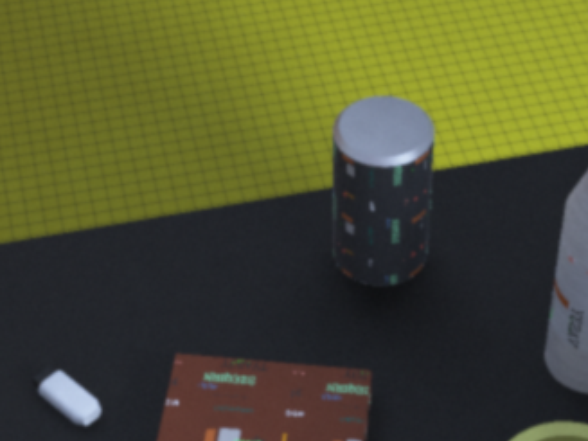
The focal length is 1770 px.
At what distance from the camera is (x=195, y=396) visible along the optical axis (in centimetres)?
112.1

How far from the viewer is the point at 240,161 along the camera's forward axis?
2.247 m

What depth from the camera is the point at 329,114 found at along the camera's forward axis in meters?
2.305

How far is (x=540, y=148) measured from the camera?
7.396 feet

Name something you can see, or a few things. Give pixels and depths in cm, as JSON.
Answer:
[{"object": "plug", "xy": [67, 396], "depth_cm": 113.5}]

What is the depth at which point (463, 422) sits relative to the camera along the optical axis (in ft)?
3.715

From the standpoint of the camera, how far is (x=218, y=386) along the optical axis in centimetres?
112.7

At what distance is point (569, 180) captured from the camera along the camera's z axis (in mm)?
1282

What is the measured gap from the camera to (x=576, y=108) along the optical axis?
230.4cm
